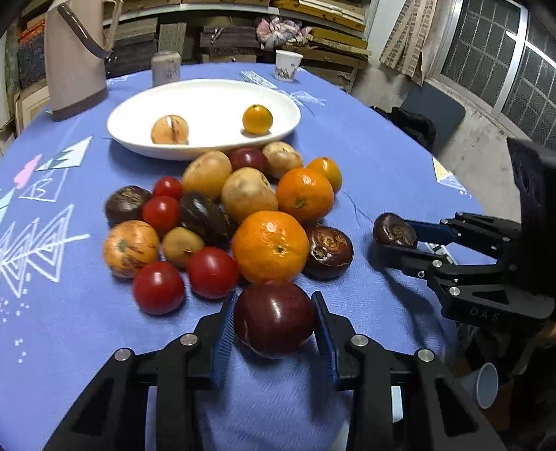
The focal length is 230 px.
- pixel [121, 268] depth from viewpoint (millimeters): 114
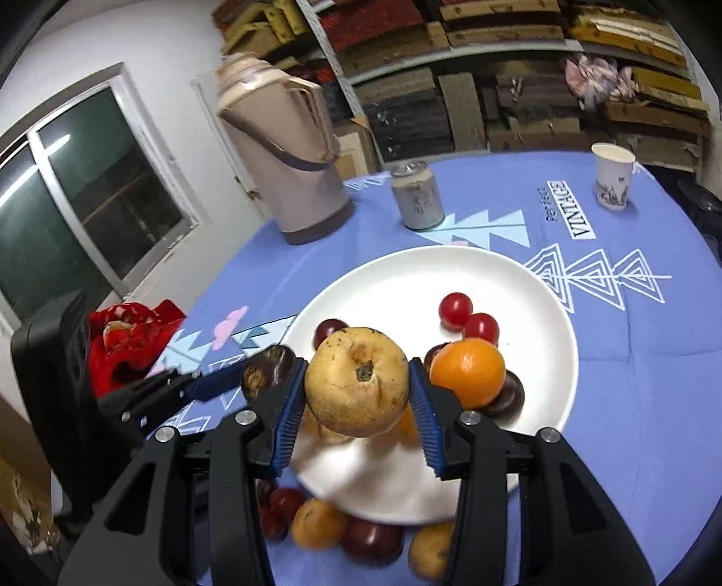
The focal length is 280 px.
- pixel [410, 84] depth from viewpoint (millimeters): 993
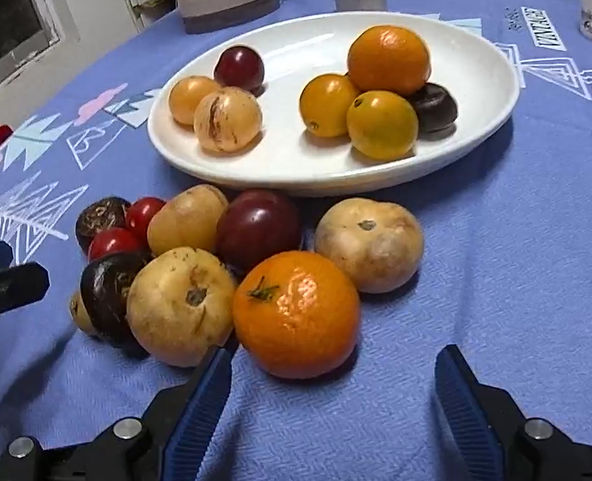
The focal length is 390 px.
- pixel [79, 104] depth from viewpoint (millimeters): 426
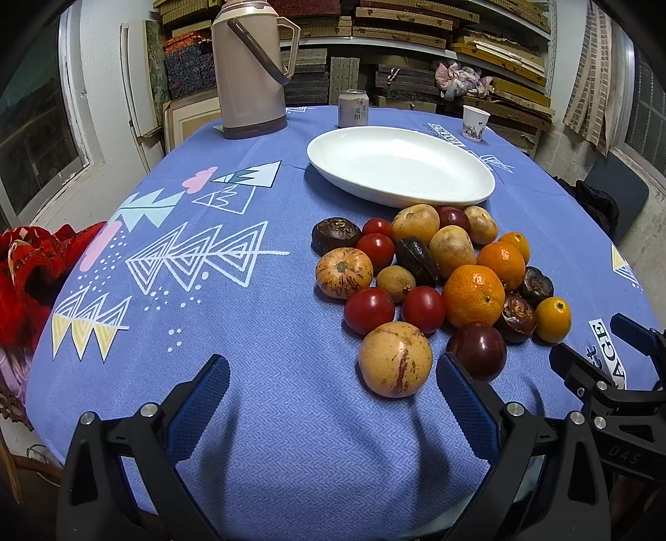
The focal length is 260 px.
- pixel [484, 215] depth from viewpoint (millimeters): 227
